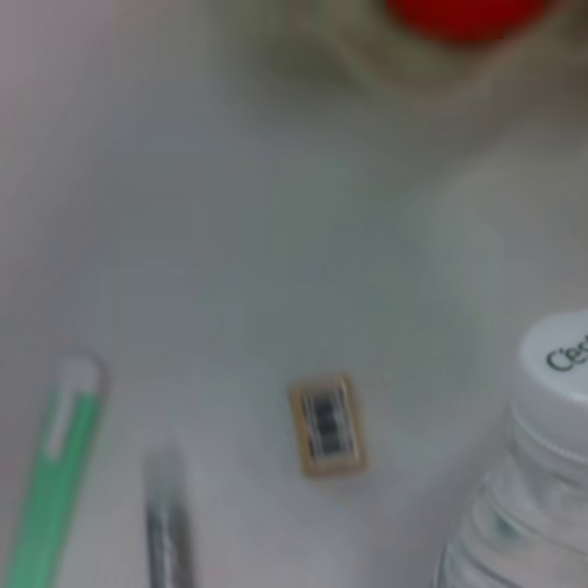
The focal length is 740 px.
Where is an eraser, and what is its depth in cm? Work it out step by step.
Pixel: (325, 423)
Edges: (318, 380), (336, 474)
Size in the image = √((336 - 318)² + (474 - 380)²) = 96 px
Actual size ≈ 3.4 cm
Distance = focal length · actual size / size in the image = 740 · 3.4 / 96 = 26.2 cm
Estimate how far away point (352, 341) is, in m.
0.28
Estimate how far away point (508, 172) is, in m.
0.29
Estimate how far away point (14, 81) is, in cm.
31.7
